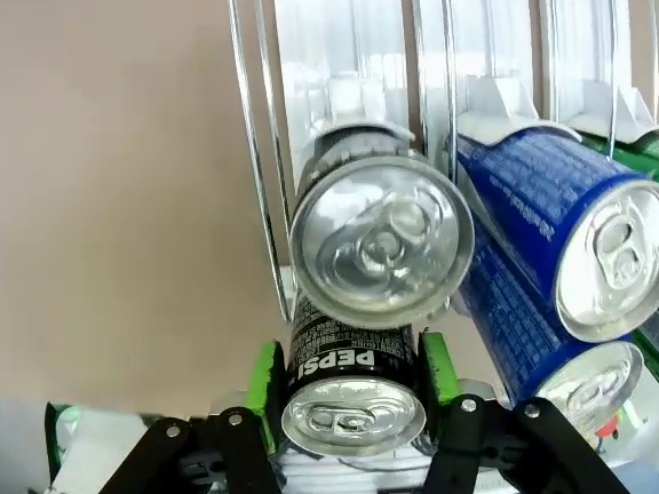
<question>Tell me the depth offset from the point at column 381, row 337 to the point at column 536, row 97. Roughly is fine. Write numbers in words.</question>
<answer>Seventy-two millimetres.</answer>
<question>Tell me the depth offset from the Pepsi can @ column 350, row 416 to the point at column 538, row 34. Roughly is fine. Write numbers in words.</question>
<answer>Sixty-three millimetres.</answer>
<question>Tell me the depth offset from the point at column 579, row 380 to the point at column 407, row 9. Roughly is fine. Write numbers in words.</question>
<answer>Seventy-two millimetres.</answer>
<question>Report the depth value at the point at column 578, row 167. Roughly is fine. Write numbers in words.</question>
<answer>One hundred eight millimetres.</answer>
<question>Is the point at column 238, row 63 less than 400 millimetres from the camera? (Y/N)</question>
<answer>Y.</answer>
